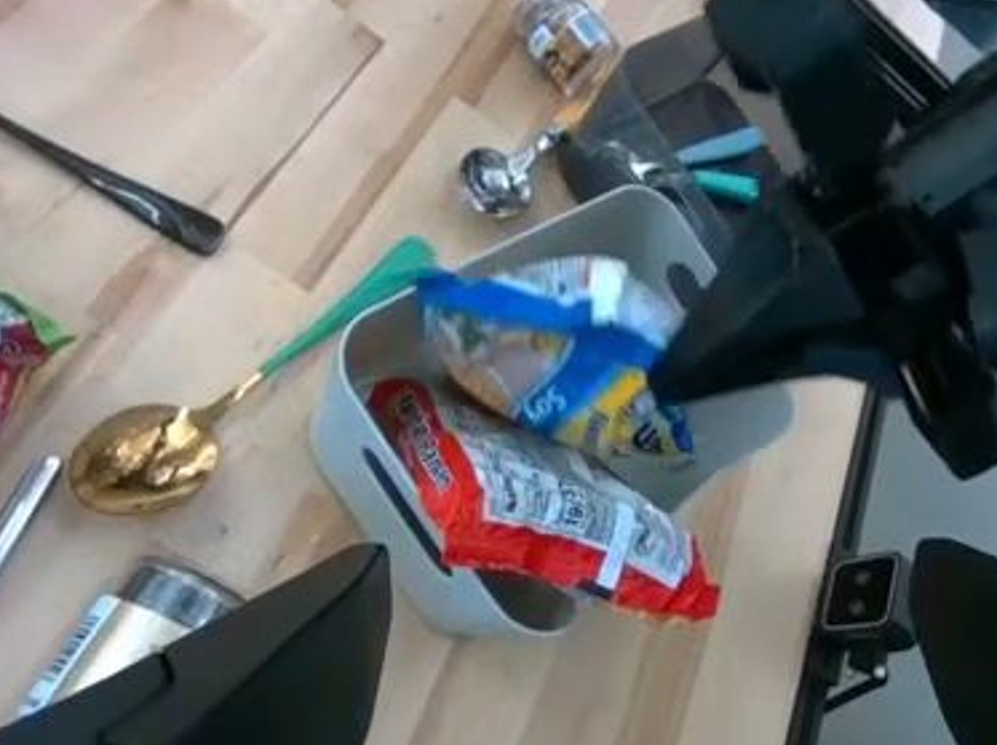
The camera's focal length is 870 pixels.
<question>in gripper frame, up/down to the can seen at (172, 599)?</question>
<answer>9.1 centimeters down</answer>
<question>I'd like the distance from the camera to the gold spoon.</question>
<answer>around 31.2 centimeters</answer>
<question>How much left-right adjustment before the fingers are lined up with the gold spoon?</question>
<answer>16.5 centimeters left</answer>
